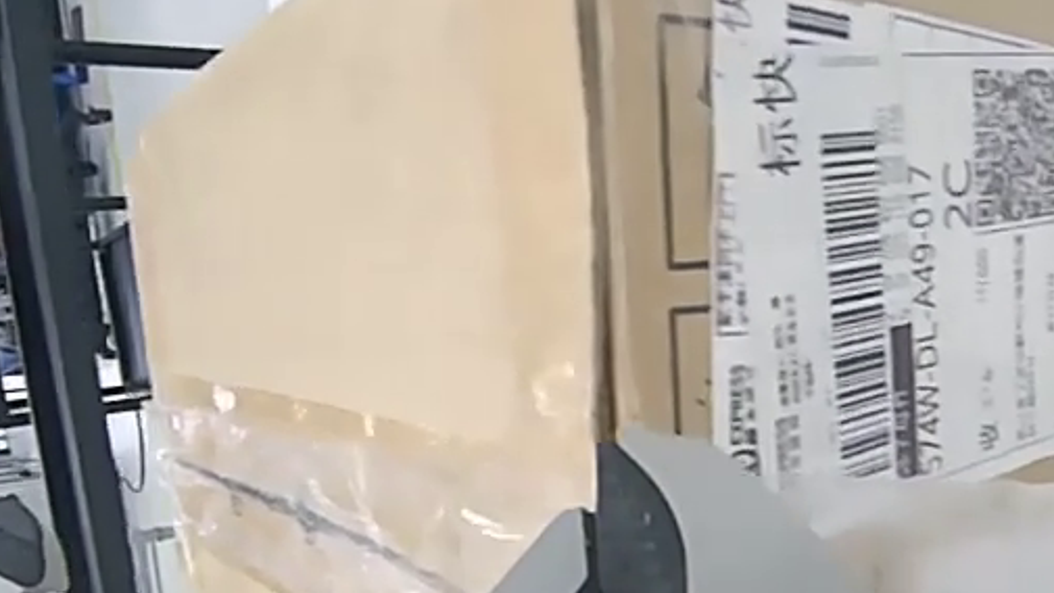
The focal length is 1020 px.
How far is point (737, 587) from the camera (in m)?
0.094
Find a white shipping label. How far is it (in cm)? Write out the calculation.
Position in the image: (923, 259)
Edges: (922, 480), (951, 24)
Size in pixels = √((951 − 922)² + (480 − 24)²) = 457 px
Actual size ≈ 7.7 cm
Depth = focal length × actual size / size in pixels = 1020 × 7.7 / 457 = 17.2 cm
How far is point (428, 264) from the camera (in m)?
0.167
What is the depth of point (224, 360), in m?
0.279
